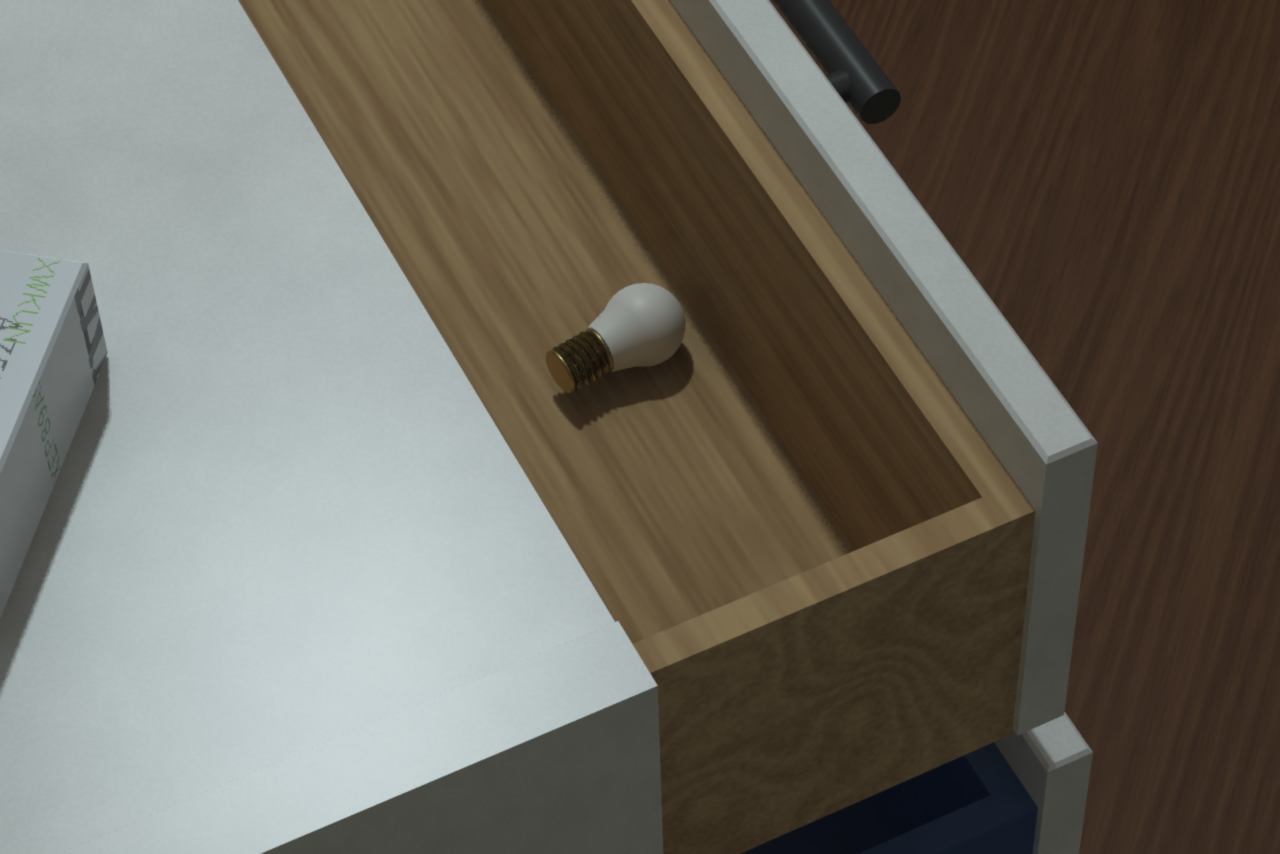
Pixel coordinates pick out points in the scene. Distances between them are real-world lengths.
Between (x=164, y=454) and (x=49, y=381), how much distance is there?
3.0cm

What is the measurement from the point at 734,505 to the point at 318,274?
14.7 centimetres

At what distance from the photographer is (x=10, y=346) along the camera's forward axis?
0.68 metres

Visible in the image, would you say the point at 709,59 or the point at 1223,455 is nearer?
the point at 709,59

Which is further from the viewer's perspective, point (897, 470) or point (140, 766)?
point (897, 470)

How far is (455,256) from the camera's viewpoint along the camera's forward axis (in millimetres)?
882

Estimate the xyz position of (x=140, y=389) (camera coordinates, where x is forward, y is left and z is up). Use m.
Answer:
(0.707, 0.099, 0.007)

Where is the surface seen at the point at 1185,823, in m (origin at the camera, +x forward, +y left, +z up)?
(1.357, -0.208, -0.151)

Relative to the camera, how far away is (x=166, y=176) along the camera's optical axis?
743mm

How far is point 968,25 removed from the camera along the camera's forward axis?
1627 millimetres

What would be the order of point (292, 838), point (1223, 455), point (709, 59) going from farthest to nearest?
point (1223, 455) > point (709, 59) > point (292, 838)

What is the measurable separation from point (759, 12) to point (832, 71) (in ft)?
0.19

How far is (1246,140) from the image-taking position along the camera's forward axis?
1.58 m

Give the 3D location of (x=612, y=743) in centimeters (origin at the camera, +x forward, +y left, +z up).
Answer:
(66.6, 0.5, -5.9)

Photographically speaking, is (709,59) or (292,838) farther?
(709,59)

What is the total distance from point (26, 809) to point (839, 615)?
0.17 m

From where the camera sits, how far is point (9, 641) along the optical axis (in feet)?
2.19

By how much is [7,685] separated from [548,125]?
0.29 metres

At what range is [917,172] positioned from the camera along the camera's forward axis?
1.57 metres

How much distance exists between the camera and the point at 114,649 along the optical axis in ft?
2.19

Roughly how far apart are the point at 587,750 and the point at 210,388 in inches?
4.34

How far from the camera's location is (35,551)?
2.238 feet

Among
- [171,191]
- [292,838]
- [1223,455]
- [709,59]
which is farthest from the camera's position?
[1223,455]
